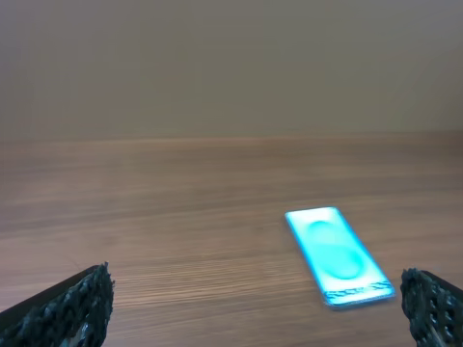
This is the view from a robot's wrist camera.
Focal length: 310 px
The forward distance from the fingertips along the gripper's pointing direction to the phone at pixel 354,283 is 15.7 centimeters.
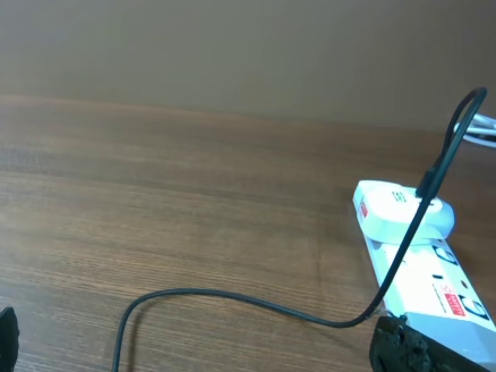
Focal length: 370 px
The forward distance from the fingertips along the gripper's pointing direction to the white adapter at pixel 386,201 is 20.5 centimeters.
